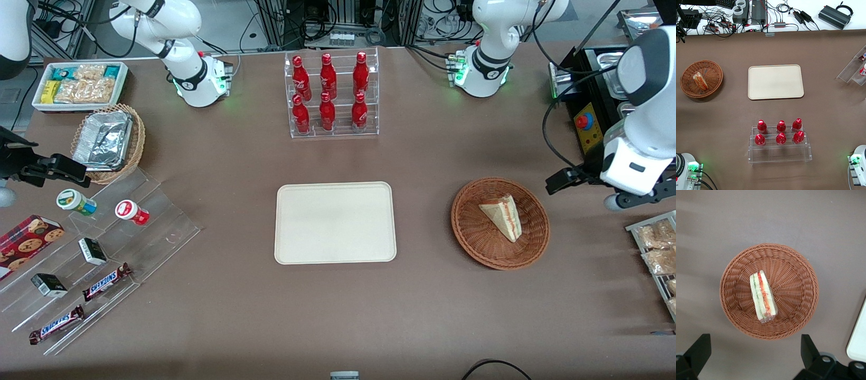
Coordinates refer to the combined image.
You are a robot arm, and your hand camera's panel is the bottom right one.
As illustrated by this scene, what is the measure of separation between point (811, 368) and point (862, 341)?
0.55 meters

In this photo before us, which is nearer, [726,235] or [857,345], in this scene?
[726,235]

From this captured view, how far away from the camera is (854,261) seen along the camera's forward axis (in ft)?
1.62

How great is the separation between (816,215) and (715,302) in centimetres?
42.7

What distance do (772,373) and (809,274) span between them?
390mm

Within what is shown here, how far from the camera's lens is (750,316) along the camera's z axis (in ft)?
1.67

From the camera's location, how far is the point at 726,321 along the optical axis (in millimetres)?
525

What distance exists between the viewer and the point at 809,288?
0.47 metres

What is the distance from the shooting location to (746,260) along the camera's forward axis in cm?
46.5

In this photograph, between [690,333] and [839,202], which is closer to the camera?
[839,202]

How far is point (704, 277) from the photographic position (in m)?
0.50

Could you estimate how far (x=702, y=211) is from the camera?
1.539ft

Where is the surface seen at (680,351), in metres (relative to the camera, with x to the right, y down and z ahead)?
(-0.327, 0.242, 0.543)

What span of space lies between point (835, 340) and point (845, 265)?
0.861ft

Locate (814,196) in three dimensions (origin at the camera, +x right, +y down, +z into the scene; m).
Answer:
(0.129, -0.265, 0.464)

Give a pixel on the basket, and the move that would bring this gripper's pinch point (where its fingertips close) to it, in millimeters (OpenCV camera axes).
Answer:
(799,268), offset (101, -103, 309)

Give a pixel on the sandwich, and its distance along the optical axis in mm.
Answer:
(763, 295), 415 mm

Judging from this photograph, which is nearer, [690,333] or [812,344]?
[812,344]

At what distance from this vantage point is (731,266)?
437 millimetres
